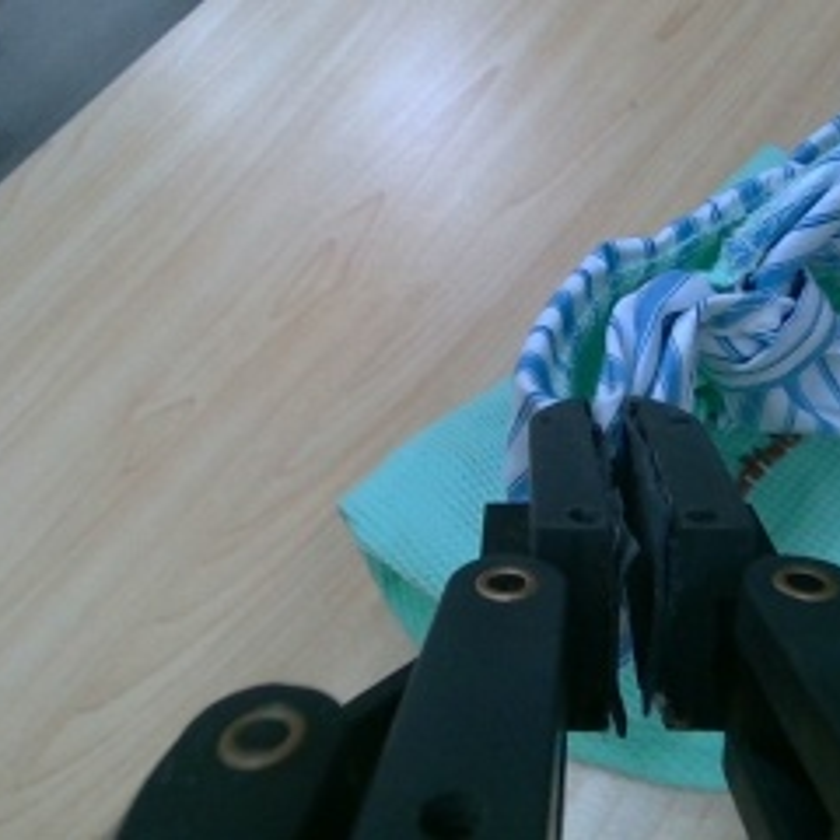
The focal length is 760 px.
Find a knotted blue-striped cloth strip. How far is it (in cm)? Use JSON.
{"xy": [691, 320], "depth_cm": 11.0}
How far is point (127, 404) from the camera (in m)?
0.259
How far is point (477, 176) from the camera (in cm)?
27.0
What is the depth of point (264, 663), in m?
0.201
